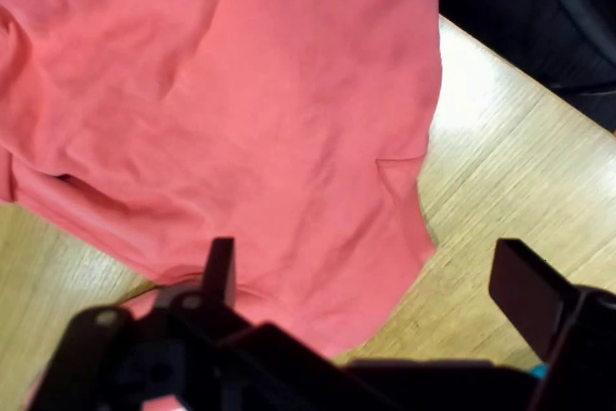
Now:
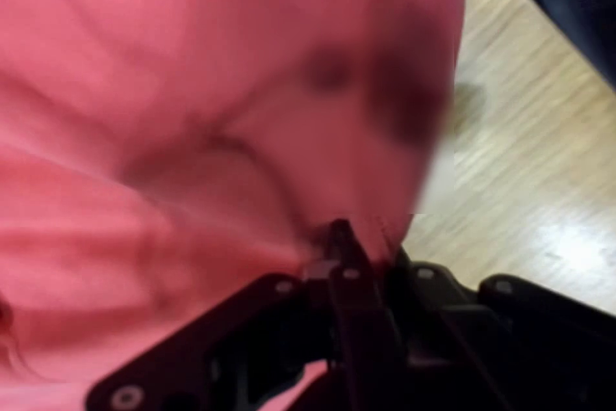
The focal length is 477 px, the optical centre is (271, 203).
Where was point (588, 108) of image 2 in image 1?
[578, 132]
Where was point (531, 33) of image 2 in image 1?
[545, 103]
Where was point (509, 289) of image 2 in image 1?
on the gripper
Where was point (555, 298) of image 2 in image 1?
on the gripper
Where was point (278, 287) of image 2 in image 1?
on the gripper
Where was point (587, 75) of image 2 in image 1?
[575, 117]
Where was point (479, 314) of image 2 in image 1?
on the gripper
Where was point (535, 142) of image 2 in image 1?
[553, 150]
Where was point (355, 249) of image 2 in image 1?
on the gripper
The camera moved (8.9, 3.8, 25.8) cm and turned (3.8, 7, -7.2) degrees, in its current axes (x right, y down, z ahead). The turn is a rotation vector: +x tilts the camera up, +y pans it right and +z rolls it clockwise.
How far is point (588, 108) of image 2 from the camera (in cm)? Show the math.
In image 1: (578, 132)
Lens distortion: small
Without the rotation = (578, 132) rotated by (-3.8, -7, 7.2) degrees = (504, 200)
Disparity in y = 200 - 108 = 92 px
Pixels from centre = 200 - 203 = -3 px
Depth = (focal length × move down - pixels from centre × move ahead) / disparity = (477 × 3.8 - (-3) × 25.8) / 92 = (1812.6 - (-77.4)) / 92 = 1890 / 92 = 20.5 cm
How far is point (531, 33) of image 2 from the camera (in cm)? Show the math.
In image 1: (545, 103)
Lens distortion: small
Without the rotation = (545, 103) rotated by (-3.8, -7, 7.2) degrees = (478, 170)
Disparity in y = 170 - 33 = 137 px
Pixels from centre = 170 - 203 = -33 px
Depth = (focal length × move down - pixels from centre × move ahead) / disparity = (477 × 3.8 - (-33) × 25.8) / 137 = (1812.6 - (-851.4)) / 137 = 2664 / 137 = 19.4 cm
